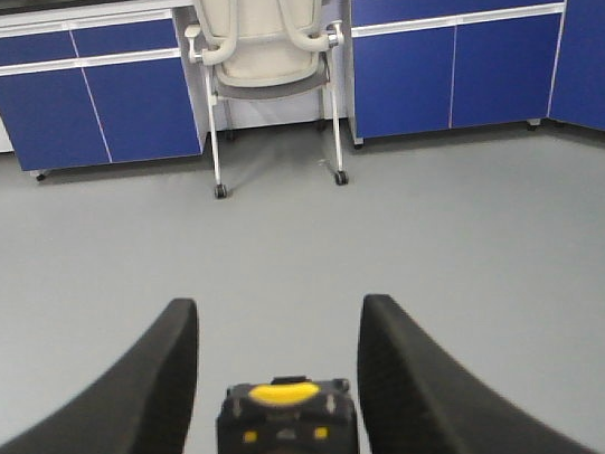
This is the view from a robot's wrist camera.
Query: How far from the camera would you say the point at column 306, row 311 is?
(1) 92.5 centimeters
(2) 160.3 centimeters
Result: 2
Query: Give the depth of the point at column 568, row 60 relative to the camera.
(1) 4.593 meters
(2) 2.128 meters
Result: 2
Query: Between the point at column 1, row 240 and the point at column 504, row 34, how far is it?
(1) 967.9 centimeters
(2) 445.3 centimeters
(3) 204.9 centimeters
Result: 3
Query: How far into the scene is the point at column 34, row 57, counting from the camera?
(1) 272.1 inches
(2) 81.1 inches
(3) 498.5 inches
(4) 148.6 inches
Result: 2
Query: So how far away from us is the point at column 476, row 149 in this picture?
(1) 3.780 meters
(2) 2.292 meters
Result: 2
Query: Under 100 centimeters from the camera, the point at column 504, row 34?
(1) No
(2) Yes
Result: 1
